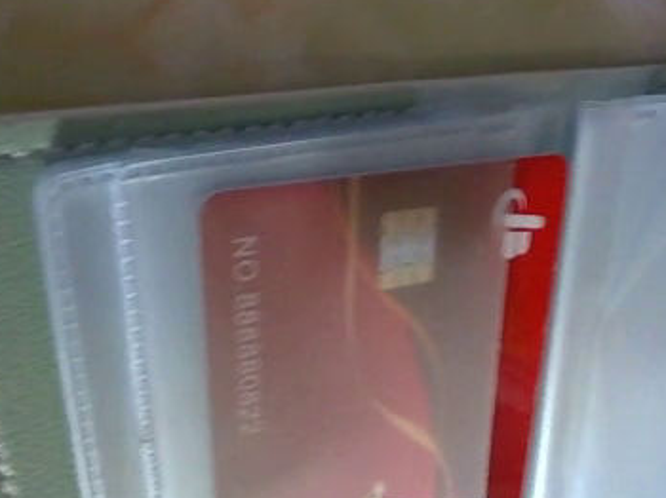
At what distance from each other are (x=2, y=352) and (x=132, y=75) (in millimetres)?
35

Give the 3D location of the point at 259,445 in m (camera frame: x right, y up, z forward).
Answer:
(-0.009, -0.026, 0.098)

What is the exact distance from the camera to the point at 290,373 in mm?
96

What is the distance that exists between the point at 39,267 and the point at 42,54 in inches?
0.92

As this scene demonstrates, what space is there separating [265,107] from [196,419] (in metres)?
0.039

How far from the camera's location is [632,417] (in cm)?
13.4

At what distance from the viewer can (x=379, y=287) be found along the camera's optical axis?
9.8 centimetres

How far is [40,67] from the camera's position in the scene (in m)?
0.082

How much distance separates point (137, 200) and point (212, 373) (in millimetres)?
23

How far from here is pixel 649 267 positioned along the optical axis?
12.2 cm

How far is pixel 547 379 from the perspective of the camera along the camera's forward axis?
12.0cm

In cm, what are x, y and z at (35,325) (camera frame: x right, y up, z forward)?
(-3.4, -0.9, 9.0)

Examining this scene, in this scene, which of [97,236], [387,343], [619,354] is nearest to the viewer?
[97,236]

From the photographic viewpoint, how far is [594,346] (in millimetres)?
122

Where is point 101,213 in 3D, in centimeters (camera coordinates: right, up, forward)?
(-2.4, 0.4, 8.0)

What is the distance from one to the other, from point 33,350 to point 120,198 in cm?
2.4

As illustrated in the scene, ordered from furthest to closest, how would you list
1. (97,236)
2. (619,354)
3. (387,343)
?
(619,354)
(387,343)
(97,236)

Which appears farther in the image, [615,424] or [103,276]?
[615,424]

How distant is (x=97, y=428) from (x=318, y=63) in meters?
0.051

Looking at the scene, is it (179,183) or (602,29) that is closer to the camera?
(179,183)

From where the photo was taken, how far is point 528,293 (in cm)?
11.1

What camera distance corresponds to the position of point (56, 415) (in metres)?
0.095
